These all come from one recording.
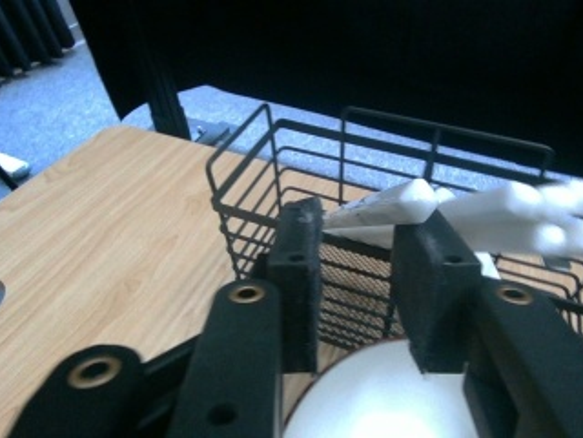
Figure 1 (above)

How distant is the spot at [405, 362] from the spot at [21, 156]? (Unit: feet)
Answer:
5.7
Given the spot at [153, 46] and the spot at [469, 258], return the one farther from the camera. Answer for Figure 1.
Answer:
spot at [153, 46]
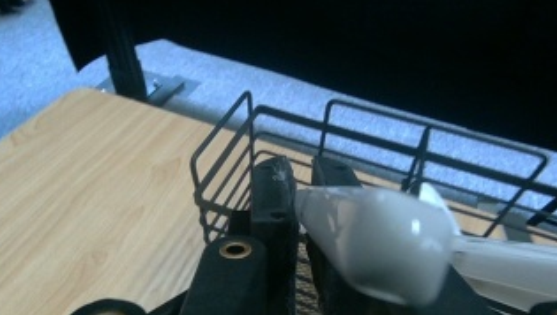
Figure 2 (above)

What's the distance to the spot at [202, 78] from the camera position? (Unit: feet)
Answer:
5.2
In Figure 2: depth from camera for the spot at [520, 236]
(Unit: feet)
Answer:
1.1
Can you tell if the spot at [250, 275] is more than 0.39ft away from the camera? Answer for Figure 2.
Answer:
no
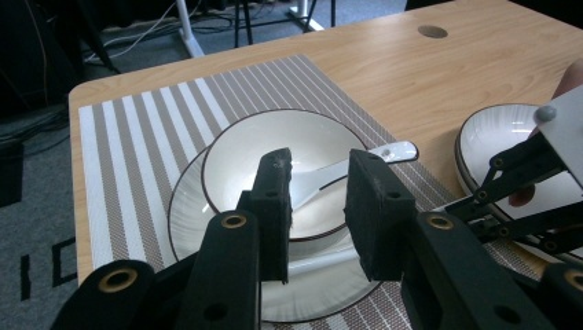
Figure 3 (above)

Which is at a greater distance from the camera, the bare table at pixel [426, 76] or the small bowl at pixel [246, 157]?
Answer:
bare table
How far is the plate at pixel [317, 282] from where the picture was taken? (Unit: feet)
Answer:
0.7
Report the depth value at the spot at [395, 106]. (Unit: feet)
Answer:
1.2
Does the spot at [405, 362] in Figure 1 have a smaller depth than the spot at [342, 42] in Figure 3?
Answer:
yes
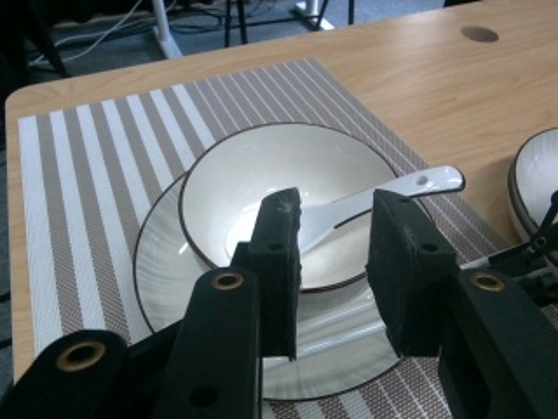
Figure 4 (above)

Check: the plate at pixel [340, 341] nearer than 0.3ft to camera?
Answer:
no
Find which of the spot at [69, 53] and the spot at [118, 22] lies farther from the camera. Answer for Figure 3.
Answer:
spot at [118, 22]
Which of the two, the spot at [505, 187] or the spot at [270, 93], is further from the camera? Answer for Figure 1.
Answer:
spot at [270, 93]
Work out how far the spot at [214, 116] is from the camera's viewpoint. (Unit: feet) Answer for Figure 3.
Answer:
1.1
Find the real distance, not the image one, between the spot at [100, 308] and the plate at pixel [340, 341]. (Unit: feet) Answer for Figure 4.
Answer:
0.5
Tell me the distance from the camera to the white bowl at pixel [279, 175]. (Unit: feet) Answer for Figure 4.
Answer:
0.8
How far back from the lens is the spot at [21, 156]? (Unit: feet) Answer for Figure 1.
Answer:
5.0
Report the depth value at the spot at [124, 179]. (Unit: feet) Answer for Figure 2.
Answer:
1.2
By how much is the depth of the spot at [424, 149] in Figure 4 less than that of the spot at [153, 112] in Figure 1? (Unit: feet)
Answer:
3.6
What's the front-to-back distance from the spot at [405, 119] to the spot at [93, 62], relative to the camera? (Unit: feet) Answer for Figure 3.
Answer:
3.9
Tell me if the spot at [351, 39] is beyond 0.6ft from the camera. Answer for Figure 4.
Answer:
yes
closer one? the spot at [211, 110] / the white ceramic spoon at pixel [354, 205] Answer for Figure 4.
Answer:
white ceramic spoon at pixel [354, 205]
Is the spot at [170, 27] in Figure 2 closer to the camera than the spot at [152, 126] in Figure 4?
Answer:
no
